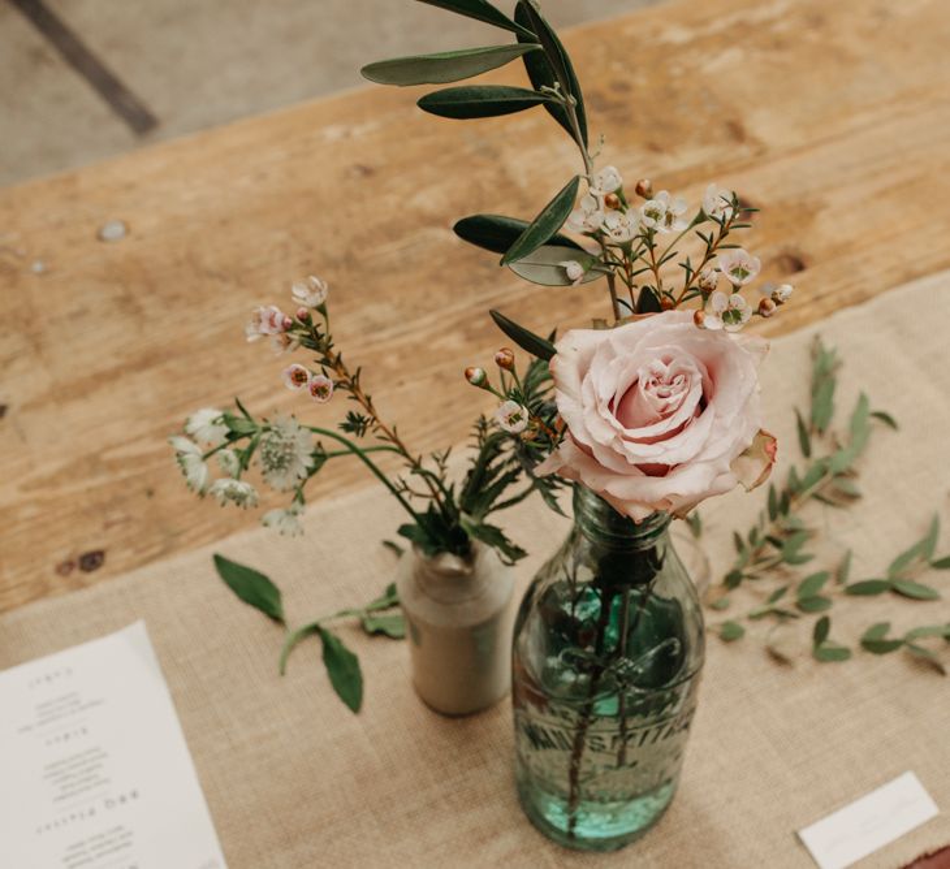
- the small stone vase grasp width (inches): 2.0
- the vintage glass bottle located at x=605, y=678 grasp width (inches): 3.3
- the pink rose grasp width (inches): 3.0
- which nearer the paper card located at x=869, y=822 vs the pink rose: pink rose
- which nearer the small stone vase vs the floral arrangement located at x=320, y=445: floral arrangement
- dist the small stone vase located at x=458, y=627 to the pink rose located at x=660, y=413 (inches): 10.5
